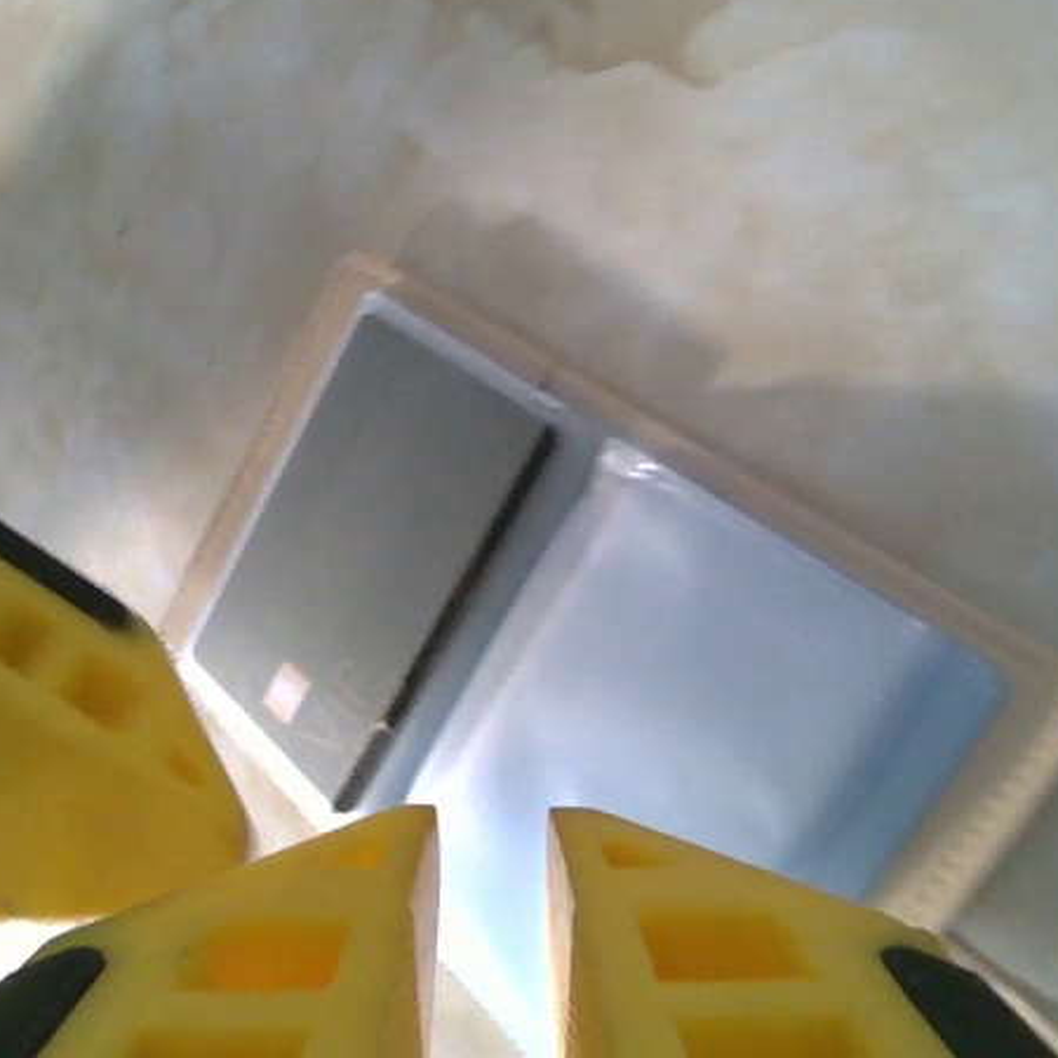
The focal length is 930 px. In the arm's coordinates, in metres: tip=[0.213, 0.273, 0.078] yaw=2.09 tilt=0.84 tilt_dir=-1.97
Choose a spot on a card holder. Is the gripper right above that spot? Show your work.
Card holder: at (678, 708)
Where the gripper would land: (709, 791)
Offset right in the picture ≈ -0.005 m
Offset up in the picture ≈ 0.012 m
Picture right, in the arm's axes = (cos(yaw), sin(yaw)) = (cos(2.09), sin(2.09)) = (-0.496, 0.868)
Picture up, in the arm's axes = (-sin(yaw), cos(yaw)) = (-0.868, -0.496)
Move = offset right × picture right + offset up × picture up = -0.005 × (-0.496, 0.868) + 0.012 × (-0.868, -0.496) = (-0.008, -0.010) m
Goal = tip + move = (0.213, 0.273) + (-0.008, -0.010) = (0.205, 0.263) m
Distance to move = √((-0.008)² + (-0.010)²) = 0.013 m
Lined up (within 0.02 m)? 0.013 < 0.02, so yes
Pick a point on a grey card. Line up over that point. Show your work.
Grey card: at (360, 541)
Where the gripper would land: (709, 791)
Offset right in the picture ≈ -0.076 m
Offset up in the picture ≈ 0.045 m
Picture right, in the arm's axes = (cos(yaw), sin(yaw)) = (cos(2.09), sin(2.09)) = (-0.496, 0.868)
Picture up, in the arm's axes = (-sin(yaw), cos(yaw)) = (-0.868, -0.496)
Move = offset right × picture right + offset up × picture up = -0.076 × (-0.496, 0.868) + 0.045 × (-0.868, -0.496) = (-0.001, -0.088) m
Goal = tip + move = (0.213, 0.273) + (-0.001, -0.088) = (0.212, 0.185) m
Distance to move = √((-0.001)² + (-0.088)²) = 0.088 m
Lined up already (within 0.02 m)? 0.088 ≥ 0.02, so no
